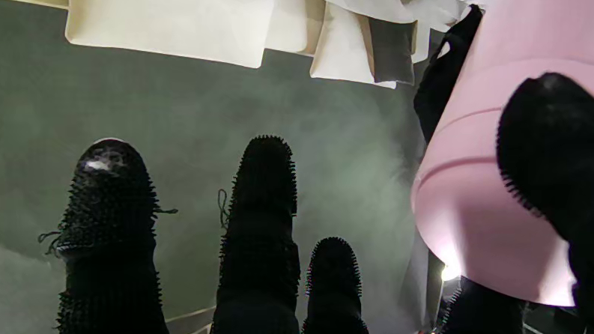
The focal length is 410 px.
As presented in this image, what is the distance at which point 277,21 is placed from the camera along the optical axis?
0.726 metres

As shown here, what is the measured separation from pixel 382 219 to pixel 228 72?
0.662m

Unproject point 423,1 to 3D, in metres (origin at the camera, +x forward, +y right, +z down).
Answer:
(1.015, 0.327, -0.429)

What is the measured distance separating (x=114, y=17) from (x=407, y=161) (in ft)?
2.930

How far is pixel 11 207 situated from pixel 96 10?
26.4 centimetres

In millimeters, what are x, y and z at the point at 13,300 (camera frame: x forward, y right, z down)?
(542, -351, 165)

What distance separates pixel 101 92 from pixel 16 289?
27.0 centimetres

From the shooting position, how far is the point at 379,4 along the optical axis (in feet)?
2.904

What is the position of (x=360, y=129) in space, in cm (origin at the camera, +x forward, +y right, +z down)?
(100.2, 15.9, -9.2)

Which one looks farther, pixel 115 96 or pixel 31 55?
pixel 115 96

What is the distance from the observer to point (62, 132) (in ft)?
1.804

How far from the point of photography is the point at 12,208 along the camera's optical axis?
1.716 feet

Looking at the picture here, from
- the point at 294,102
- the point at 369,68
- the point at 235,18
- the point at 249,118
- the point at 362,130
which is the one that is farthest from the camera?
the point at 362,130

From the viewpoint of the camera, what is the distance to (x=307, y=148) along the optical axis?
0.884 metres

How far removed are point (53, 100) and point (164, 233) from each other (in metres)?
0.267

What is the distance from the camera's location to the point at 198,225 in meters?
0.741

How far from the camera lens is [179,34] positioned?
0.623m

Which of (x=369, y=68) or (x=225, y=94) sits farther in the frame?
(x=369, y=68)

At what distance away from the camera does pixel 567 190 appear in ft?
0.214

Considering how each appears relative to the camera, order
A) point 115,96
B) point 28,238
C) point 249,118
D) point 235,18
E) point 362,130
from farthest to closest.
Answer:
point 362,130, point 249,118, point 235,18, point 115,96, point 28,238

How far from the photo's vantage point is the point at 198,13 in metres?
0.630

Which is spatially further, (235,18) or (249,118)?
(249,118)

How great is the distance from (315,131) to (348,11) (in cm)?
26.1
